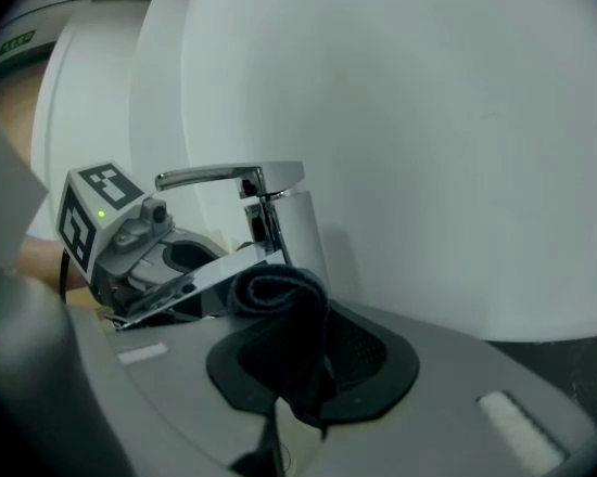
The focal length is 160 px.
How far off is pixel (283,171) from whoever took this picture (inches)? Maybe 4.3 inches.
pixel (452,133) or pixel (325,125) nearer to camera Pixel (452,133), it seems.
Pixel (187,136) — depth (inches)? I'd estimate 17.2 inches.
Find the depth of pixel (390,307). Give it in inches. Close to 6.3 inches.
